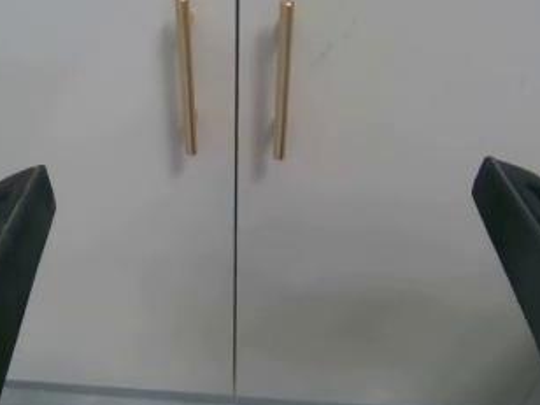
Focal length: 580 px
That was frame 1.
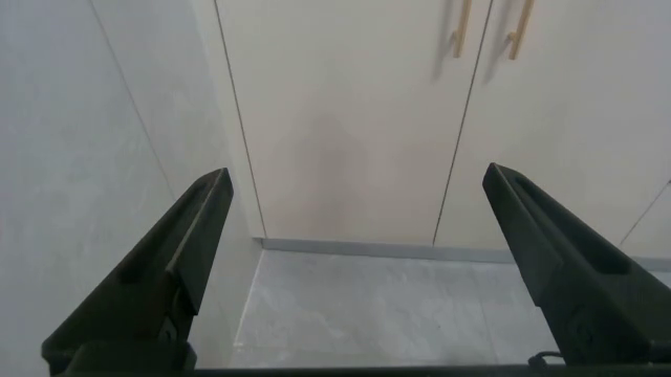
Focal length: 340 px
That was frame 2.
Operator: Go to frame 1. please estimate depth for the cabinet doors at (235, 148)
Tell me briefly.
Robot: About 54.0 cm.
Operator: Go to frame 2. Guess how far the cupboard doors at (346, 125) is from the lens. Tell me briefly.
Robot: Its depth is about 61.0 cm.
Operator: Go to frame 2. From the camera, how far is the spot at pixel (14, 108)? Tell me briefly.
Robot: That's 25.5 cm.
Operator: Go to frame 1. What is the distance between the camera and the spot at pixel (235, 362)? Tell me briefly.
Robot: Its depth is about 76.7 cm.
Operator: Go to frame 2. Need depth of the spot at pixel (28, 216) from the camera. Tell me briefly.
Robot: Roughly 27.0 cm.
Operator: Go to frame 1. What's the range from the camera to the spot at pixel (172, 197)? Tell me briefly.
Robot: Somewhere near 57.9 cm.
